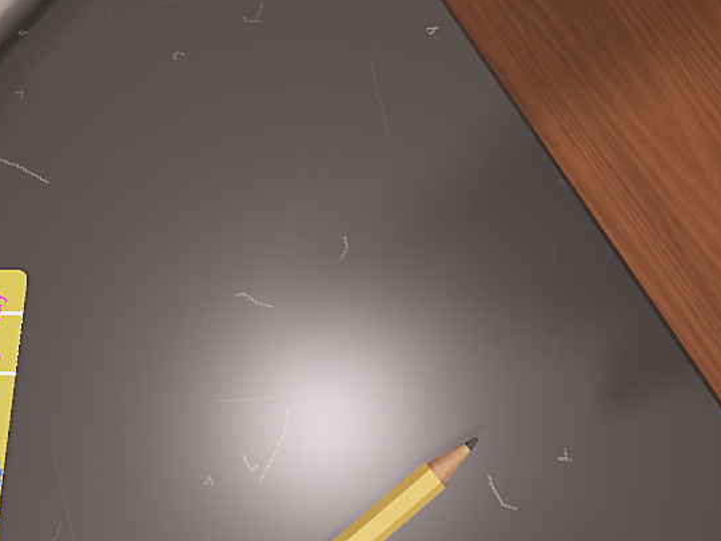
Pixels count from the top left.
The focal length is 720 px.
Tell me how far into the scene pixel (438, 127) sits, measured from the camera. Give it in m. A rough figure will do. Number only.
0.20

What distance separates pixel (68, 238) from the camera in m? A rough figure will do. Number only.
0.20

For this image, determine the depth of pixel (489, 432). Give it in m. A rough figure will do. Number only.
0.19

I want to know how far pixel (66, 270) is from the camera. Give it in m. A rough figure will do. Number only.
0.20

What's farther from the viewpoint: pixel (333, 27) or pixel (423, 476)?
pixel (333, 27)

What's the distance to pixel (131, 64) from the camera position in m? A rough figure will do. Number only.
0.21

